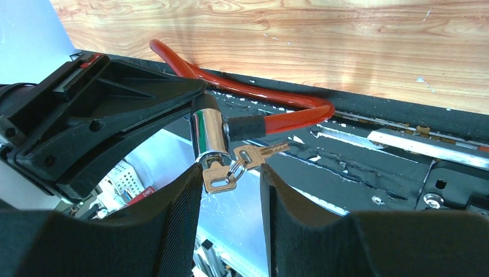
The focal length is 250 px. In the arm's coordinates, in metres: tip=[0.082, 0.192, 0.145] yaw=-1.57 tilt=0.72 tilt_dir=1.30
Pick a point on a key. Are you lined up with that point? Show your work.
Key: pixel (219, 180)
Going straight down, the gripper lands at: (232, 169)
Gap right in the image ≈ 0.001 m
Gap up in the image ≈ 0.001 m
Image right, in the arm's axes = (cos(yaw), sin(yaw)) = (cos(-1.57), sin(-1.57)) = (0.001, -1.000)
Image up, in the arm's axes = (-sin(yaw), cos(yaw)) = (1.000, 0.001)
Move = gap right · image right + gap up · image up = 0.001 · (0.001, -1.000) + 0.001 · (1.000, 0.001) = (0.001, -0.001) m
New position = tip + move = (0.082, 0.192) + (0.001, -0.001) = (0.083, 0.191) m
Distance to move = √(0.001² + (-0.001)²) = 0.001 m
Lined up (within 0.02 m)? 0.001 < 0.02, so yes
